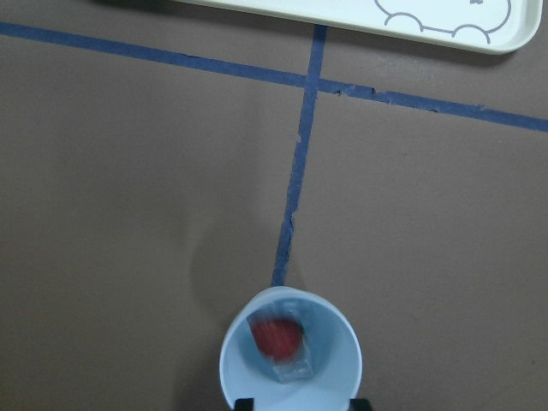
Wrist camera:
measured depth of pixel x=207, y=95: 304 mm
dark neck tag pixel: Not in view
